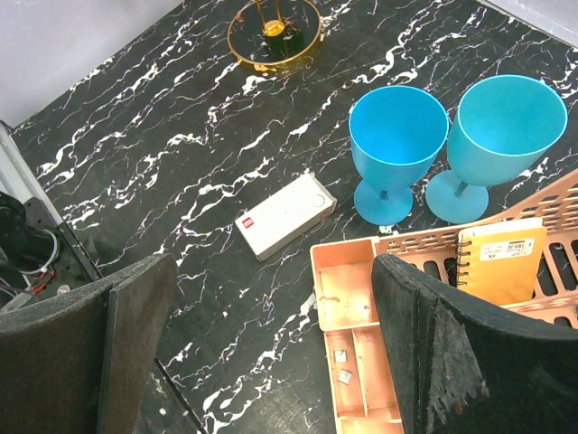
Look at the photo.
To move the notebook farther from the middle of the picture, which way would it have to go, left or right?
Right
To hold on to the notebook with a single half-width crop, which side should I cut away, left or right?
Left
